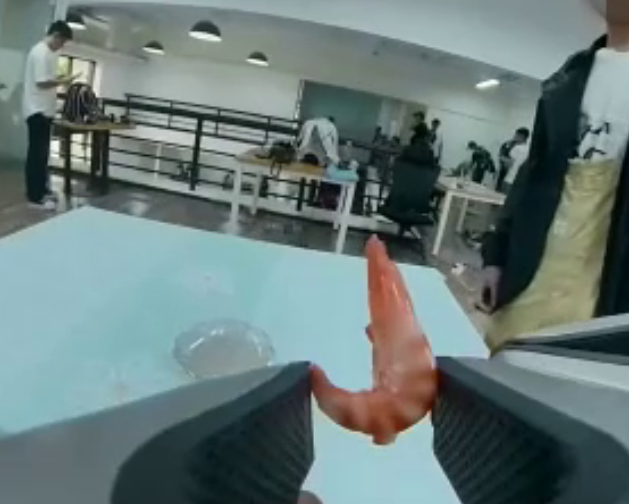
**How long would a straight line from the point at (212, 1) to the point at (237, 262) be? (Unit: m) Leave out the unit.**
3.25

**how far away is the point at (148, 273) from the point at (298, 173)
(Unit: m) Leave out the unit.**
1.82

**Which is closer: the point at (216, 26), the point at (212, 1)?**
point at (212, 1)

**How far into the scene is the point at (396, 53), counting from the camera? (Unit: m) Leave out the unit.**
4.48

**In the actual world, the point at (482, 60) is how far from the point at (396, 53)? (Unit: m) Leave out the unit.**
1.96

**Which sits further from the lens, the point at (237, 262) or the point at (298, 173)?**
point at (298, 173)

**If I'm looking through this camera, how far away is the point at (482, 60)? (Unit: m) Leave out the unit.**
2.88

